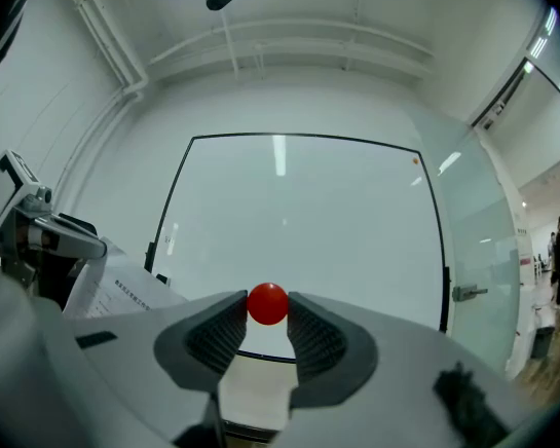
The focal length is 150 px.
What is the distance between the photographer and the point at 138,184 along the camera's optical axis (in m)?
0.99

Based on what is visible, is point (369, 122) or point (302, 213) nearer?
point (302, 213)

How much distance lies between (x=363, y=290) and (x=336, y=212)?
0.915 ft

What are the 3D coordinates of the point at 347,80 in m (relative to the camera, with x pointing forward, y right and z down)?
(1.309, 0.820, -1.636)

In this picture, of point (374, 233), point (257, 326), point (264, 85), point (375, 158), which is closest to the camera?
point (257, 326)

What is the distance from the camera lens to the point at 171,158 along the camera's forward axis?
103.7cm

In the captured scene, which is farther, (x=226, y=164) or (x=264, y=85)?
(x=264, y=85)

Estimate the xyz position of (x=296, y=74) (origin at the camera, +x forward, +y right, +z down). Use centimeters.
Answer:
(134.7, 22.3, -172.6)

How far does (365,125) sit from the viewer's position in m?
1.07

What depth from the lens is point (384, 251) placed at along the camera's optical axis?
0.49 metres

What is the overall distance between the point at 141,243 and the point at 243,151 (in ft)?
3.13

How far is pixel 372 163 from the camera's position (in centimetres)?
58.3

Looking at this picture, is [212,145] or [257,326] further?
[212,145]

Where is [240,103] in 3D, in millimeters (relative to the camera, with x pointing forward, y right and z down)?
(1197, -357, -1146)

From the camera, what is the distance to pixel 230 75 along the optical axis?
4.630 feet

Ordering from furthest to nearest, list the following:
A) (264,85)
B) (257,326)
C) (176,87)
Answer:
(176,87) → (264,85) → (257,326)

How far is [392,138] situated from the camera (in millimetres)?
1030

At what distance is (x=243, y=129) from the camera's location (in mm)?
1080

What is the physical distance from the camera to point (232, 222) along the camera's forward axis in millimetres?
537

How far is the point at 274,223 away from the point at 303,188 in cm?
17.0

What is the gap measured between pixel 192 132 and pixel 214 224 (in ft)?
3.71

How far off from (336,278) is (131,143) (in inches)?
88.90

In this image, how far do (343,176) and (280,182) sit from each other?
25.2 cm
